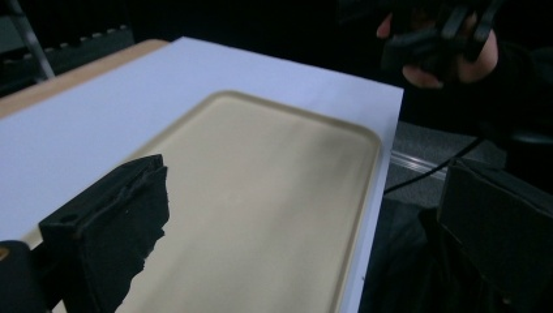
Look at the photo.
Locate the tray and estimate the distance from the camera (m). (Use "can't see it" if it's out of view.) (x=261, y=196), 0.309 m
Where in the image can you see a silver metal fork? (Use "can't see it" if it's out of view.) can't see it
